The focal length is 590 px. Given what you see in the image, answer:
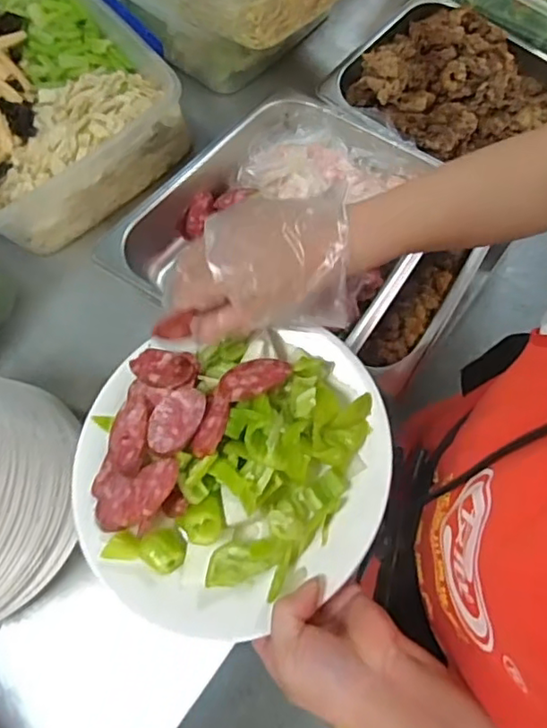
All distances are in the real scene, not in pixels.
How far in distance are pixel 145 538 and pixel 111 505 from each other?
0.035 m

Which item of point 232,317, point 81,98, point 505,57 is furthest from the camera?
point 81,98

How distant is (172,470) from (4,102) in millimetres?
651

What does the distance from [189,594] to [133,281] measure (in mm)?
282

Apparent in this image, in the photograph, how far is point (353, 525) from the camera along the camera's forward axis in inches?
18.44

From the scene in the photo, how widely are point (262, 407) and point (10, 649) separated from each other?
17.60 inches

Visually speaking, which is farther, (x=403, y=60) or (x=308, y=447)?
(x=403, y=60)

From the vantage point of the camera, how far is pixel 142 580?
47.5 centimetres

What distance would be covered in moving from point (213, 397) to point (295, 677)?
0.185 m

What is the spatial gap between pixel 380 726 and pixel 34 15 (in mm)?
957

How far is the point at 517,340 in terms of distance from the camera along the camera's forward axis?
0.542 m

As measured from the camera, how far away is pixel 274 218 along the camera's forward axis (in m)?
0.425

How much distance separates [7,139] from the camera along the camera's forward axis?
840 mm

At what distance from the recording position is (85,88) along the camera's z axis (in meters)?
0.802

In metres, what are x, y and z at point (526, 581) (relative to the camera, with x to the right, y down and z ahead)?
(0.118, 0.095, 0.279)

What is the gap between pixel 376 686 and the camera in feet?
1.356

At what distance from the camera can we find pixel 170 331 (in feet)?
1.525

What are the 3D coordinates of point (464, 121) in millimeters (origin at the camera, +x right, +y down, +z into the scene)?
(257, -329, 713)

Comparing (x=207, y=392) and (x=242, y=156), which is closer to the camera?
(x=207, y=392)

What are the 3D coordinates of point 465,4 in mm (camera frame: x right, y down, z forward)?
(287, -543, 761)

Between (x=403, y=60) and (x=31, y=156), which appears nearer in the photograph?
(x=403, y=60)

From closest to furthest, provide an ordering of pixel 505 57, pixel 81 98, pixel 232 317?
pixel 232 317 → pixel 505 57 → pixel 81 98

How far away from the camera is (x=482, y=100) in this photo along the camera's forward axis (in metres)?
0.726
